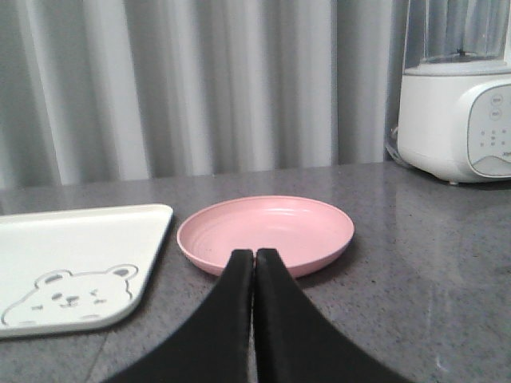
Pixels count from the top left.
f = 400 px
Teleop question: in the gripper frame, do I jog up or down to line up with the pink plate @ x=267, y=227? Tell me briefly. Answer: You'd move down.
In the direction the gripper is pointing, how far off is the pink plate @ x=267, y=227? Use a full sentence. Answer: The approach-axis offset between the TCP and the pink plate @ x=267, y=227 is 34.4 cm.
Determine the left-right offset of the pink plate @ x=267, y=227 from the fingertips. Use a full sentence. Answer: The left/right displacement of the pink plate @ x=267, y=227 relative to the tool tip is 1.9 cm to the right.
